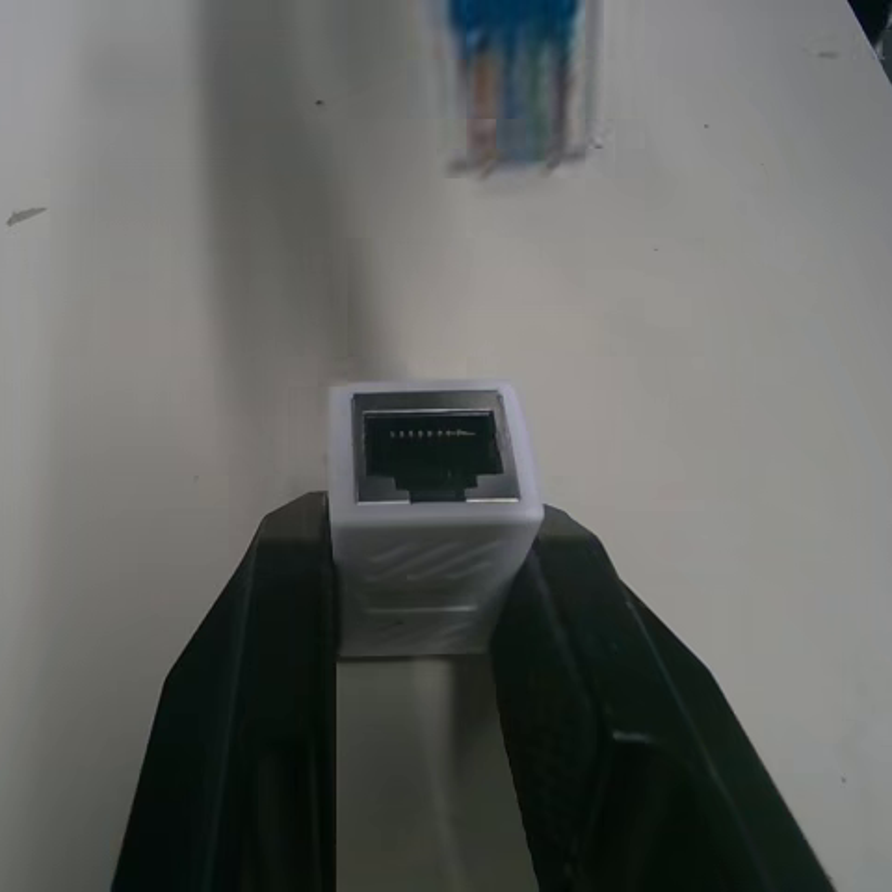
Give me the range from the camera to the white coupler at <428, 510>. Give it in mm. Leave out the unit. 72
gripper aperture needed for the white coupler at <428, 510>? Give it in mm. Leave out the unit. 21
